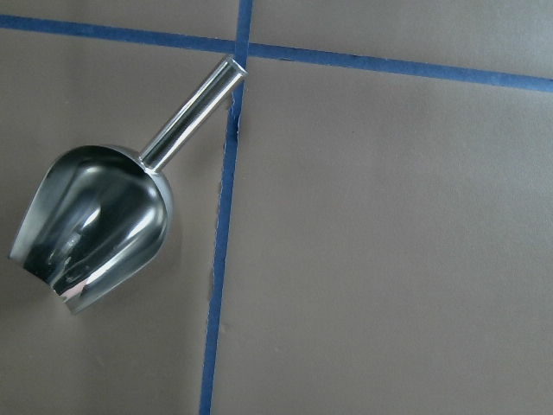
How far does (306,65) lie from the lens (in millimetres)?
312

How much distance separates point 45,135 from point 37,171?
0.099 feet

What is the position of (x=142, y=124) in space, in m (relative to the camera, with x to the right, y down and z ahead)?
(-0.108, -0.065, 0.318)

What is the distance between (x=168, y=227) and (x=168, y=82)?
0.376ft

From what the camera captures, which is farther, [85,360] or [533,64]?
[85,360]

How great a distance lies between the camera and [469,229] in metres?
0.33

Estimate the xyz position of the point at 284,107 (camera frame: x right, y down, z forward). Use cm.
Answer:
(0.6, -7.8, 31.6)

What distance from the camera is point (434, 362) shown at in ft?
1.13

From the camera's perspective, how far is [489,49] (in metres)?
0.31

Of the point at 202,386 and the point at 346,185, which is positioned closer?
the point at 346,185

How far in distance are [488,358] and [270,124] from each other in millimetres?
273

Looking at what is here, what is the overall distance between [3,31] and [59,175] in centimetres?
12.8

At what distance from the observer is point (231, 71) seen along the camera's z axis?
25.9 centimetres

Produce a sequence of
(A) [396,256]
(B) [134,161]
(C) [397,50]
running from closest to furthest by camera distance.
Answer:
(B) [134,161], (C) [397,50], (A) [396,256]

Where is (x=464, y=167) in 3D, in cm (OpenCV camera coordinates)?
(15.1, -3.1, 32.2)

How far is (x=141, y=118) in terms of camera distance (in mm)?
318

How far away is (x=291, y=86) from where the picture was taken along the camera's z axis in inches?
12.37

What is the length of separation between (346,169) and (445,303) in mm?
142

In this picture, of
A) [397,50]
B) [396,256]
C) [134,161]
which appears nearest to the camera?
[134,161]

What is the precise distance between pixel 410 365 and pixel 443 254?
10.1 centimetres

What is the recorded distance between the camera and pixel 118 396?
348 millimetres

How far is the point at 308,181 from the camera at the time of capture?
1.063ft
